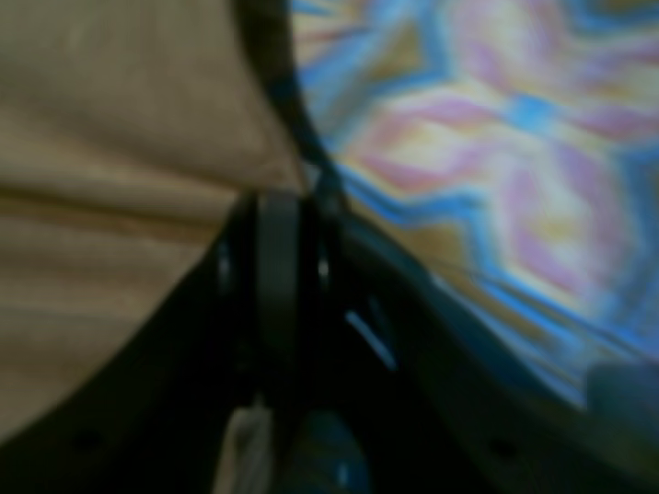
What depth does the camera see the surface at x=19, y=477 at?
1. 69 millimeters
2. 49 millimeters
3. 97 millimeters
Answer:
2
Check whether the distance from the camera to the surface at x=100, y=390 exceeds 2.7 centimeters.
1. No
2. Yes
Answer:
2
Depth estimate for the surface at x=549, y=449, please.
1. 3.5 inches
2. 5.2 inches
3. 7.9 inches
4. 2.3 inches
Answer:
4
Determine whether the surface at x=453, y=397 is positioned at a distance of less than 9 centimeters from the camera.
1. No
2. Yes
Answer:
2
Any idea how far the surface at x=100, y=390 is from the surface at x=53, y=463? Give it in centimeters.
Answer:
1.3 centimeters
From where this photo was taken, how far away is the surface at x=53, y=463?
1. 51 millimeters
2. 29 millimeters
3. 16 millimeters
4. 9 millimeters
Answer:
1
